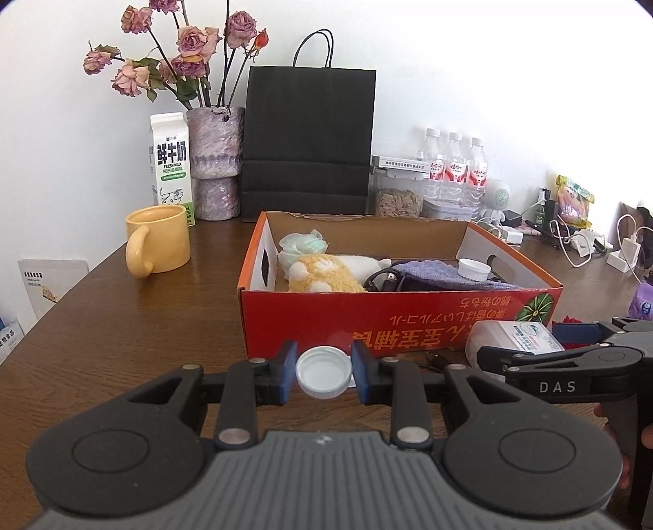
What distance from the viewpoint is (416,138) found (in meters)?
0.66

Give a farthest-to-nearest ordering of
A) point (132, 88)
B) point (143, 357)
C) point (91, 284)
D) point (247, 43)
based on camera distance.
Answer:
point (247, 43), point (132, 88), point (91, 284), point (143, 357)

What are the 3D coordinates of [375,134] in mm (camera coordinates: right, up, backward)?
(119, 324, -657)

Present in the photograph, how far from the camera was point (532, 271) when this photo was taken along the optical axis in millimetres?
308

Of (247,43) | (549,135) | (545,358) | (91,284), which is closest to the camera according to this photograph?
(545,358)

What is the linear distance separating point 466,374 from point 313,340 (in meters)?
0.17

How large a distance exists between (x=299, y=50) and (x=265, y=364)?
69.8cm

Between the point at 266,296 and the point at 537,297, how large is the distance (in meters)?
0.26

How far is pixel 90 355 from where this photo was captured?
0.22 meters

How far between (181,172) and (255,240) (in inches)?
13.20

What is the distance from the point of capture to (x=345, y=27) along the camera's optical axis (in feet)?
1.76

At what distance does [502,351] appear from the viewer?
0.18 m

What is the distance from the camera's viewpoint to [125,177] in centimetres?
64.9

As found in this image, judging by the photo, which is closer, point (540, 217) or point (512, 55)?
point (512, 55)

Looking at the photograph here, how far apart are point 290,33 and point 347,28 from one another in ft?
0.44

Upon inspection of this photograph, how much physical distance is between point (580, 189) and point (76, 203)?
61.27 inches

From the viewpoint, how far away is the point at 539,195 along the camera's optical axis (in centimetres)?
70.8

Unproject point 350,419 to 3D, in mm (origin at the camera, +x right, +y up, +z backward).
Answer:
(19, -107, -203)

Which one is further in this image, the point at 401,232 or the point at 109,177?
the point at 109,177

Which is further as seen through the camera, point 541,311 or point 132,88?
point 132,88

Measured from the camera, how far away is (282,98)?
1.712 feet

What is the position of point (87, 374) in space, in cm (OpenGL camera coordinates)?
(-21.6, -9.2, -20.2)

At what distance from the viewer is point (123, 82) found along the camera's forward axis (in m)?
0.36
